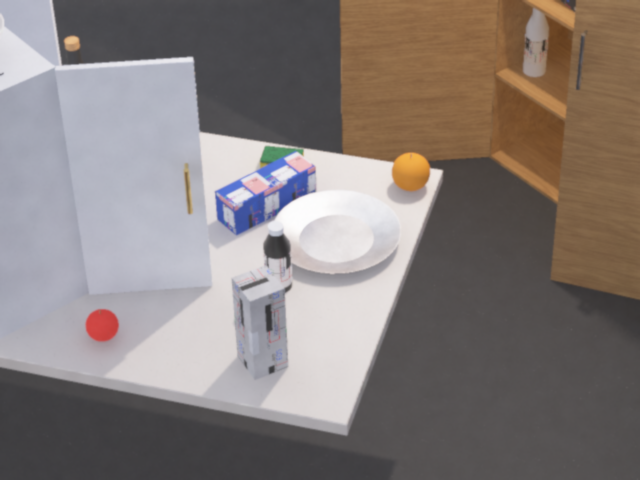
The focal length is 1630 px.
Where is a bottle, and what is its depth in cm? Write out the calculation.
Location: (278, 254)
Opposite edges: (264, 257), (290, 256)
Apparent size = √((290 - 264)² + (257 - 256)²) = 26 px
True size ≈ 5.0 cm
Depth = focal length × true size / apparent size = 1630 × 5.0 / 26 = 313.5 cm
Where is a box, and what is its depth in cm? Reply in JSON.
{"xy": [260, 322], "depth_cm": 293.5}
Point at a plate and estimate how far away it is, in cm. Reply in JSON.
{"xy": [339, 231], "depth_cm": 333.4}
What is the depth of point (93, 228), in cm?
309.9
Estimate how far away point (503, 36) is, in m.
4.37
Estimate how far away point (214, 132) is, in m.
4.74
